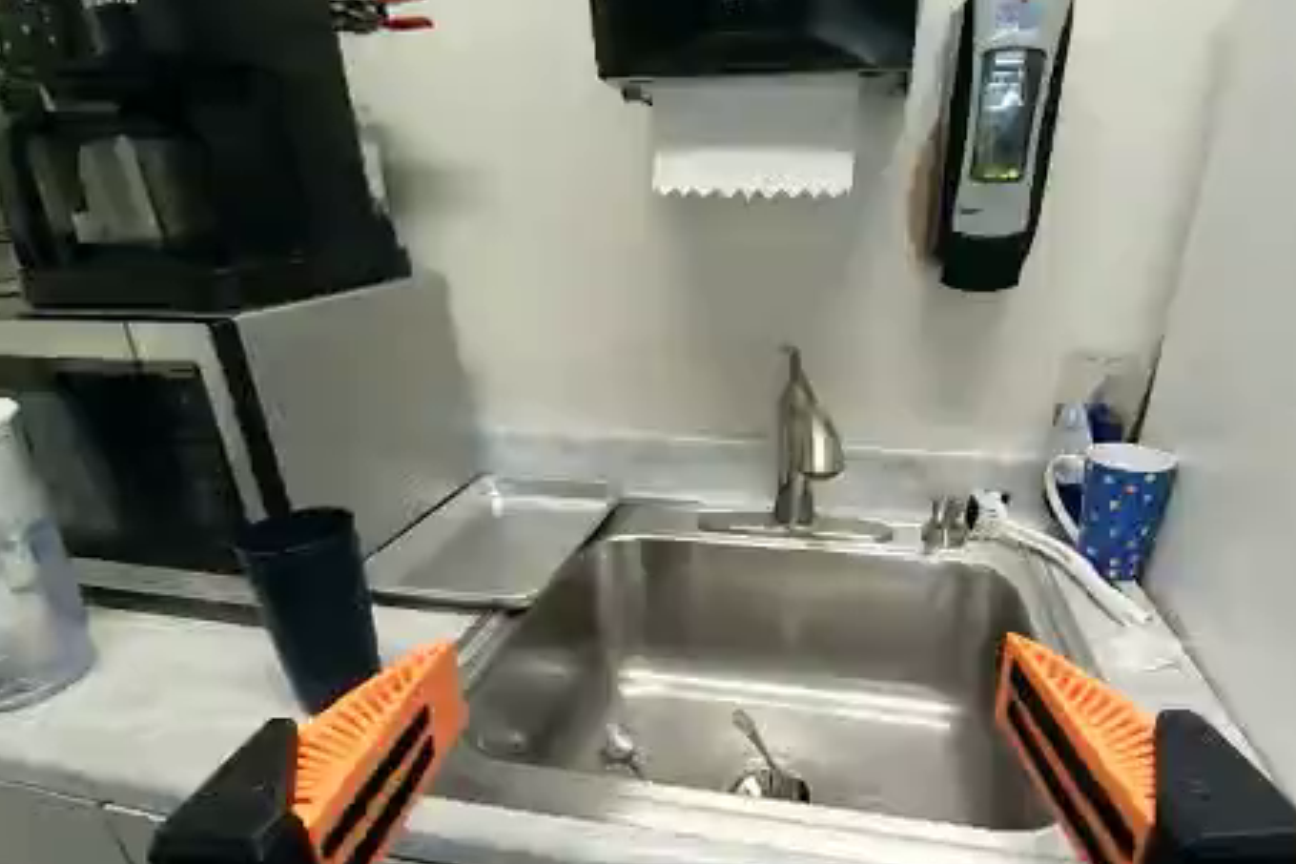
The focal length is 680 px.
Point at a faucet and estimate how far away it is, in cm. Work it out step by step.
Location: (808, 450)
Opposite edges: (806, 528), (811, 385)
Apparent span = sqrt((811 - 806)^2 + (528 - 385)^2) = 143 px
True span ≈ 18.3 cm
Distance from the camera = focal length * true span / apparent span = 680 * 18.3 / 143 = 87.0 cm
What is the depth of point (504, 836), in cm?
48.6
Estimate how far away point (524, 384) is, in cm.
101.2
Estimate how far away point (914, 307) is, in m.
0.879
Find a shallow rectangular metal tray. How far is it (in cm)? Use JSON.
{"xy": [490, 545], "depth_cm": 87.7}
